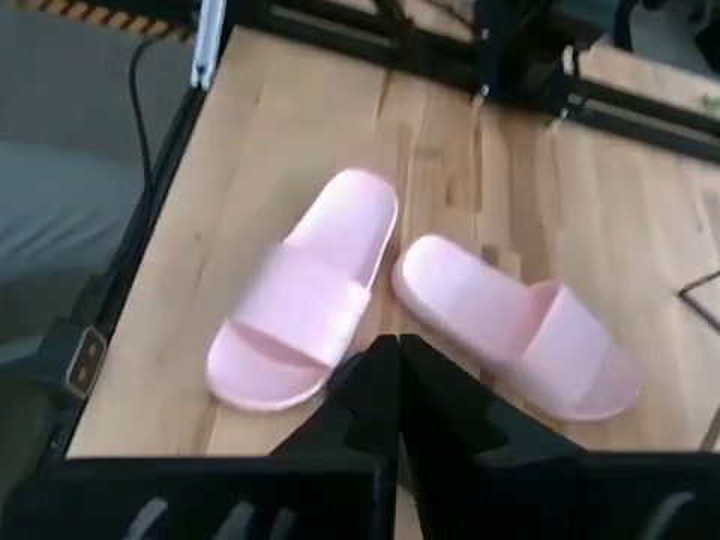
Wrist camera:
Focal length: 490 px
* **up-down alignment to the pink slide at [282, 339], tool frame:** 12.1 cm down
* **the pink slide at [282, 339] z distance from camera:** 36.7 cm
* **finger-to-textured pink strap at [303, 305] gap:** 26.9 cm
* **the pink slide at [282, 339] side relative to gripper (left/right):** left
